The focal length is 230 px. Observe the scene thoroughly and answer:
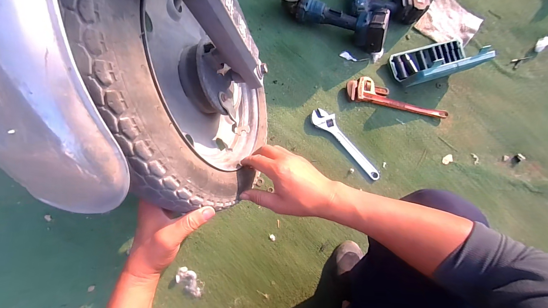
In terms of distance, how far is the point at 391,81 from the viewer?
80.1 centimetres

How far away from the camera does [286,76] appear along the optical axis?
0.77 metres

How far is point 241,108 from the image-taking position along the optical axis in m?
0.54

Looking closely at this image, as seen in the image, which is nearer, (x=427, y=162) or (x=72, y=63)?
(x=72, y=63)

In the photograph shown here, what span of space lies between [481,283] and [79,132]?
40.6 cm

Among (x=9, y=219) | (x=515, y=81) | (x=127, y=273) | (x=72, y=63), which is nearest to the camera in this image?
(x=72, y=63)

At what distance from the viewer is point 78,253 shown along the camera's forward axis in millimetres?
628

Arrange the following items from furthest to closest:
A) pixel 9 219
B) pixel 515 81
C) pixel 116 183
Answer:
1. pixel 515 81
2. pixel 9 219
3. pixel 116 183

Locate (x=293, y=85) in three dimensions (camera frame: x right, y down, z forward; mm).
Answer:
(64, -225, 764)

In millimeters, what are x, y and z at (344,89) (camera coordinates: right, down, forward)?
(235, -214, 777)

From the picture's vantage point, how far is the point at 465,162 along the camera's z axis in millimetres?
799

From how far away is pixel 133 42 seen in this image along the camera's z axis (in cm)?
21.9

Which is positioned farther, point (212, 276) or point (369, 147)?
point (369, 147)

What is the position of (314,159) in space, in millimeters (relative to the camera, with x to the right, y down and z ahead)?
(125, 17, 719)

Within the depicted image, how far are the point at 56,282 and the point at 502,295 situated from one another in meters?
0.92

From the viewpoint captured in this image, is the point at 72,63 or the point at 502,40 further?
the point at 502,40

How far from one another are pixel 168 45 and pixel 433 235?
1.467 ft

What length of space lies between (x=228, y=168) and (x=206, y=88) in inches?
5.06

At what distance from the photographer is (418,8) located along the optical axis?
0.78m

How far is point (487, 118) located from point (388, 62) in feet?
1.37

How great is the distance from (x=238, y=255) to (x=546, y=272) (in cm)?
58.5

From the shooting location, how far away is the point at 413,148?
2.580ft

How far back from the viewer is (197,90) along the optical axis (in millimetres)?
368
